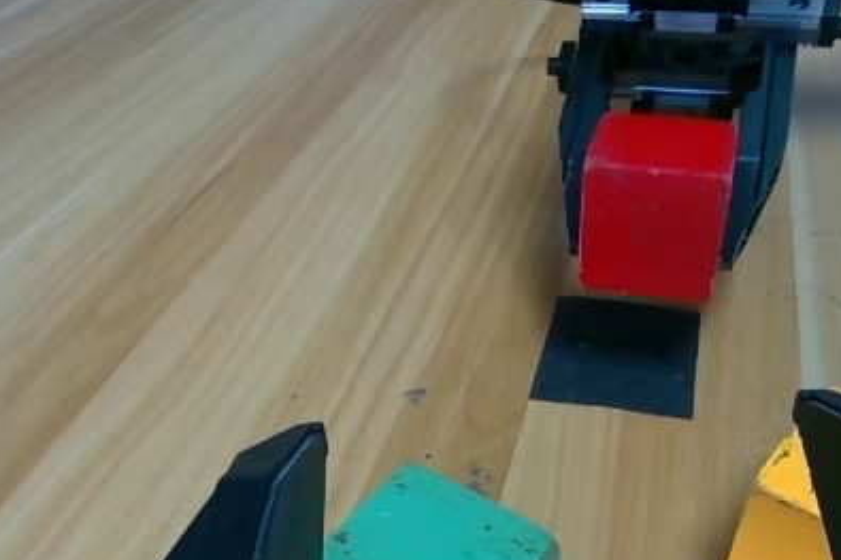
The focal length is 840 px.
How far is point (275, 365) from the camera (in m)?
0.276
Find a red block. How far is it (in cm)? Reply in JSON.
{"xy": [656, 169], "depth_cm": 22.5}
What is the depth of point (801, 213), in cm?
32.9
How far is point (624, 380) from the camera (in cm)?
26.3
